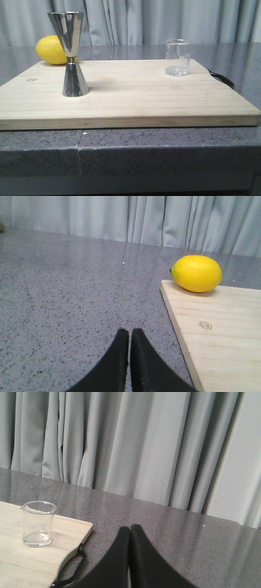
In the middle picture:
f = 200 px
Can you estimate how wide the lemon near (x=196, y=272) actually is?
85 mm.
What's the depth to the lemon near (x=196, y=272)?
333 mm.
